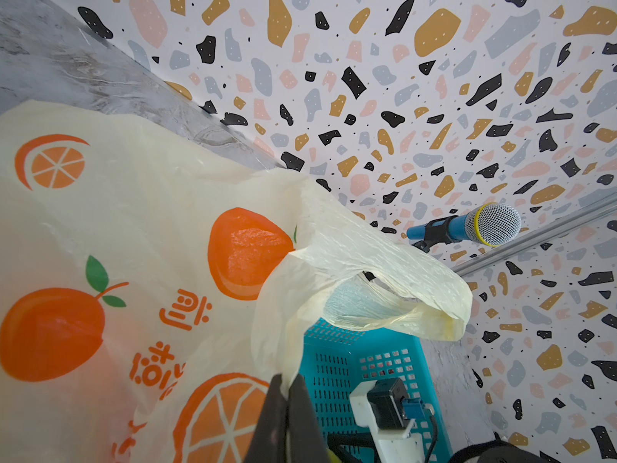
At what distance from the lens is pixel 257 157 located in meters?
0.53

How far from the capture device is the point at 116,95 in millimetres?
366

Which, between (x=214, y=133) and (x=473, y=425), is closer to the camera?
(x=214, y=133)

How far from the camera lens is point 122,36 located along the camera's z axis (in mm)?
423

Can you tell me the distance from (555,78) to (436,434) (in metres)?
0.58

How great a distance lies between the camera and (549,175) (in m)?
0.65

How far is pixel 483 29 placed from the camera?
443mm

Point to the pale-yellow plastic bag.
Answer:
[125, 240]

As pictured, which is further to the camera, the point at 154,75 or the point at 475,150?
the point at 475,150

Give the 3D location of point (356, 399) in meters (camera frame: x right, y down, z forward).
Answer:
(0.045, 0.149, 0.242)

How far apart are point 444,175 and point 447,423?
1.620 feet

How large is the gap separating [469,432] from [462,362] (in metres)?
0.17

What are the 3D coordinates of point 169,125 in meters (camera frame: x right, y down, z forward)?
(-0.224, -0.158, 0.407)

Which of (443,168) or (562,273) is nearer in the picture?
(443,168)

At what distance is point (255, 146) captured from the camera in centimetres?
55.2

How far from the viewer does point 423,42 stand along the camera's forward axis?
452mm

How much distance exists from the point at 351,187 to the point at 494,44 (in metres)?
0.34

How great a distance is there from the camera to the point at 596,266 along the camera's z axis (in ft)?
2.23
